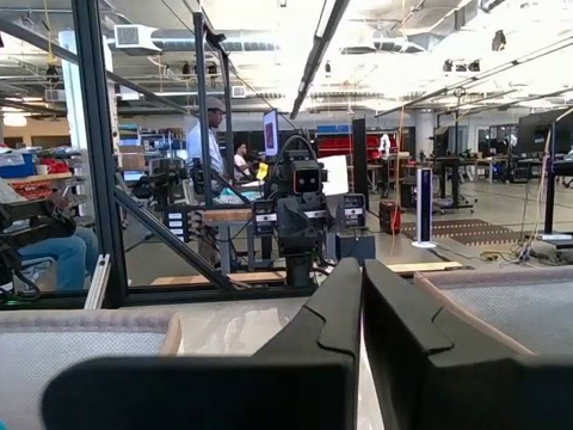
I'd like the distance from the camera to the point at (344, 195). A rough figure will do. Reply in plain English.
66 cm.
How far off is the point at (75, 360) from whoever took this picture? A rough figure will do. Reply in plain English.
The depth is 20 cm.
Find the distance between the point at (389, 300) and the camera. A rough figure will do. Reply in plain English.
That's 8 cm.
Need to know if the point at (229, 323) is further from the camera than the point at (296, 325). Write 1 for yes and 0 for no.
1
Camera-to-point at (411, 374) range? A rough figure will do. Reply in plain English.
Somewhere near 6 cm.
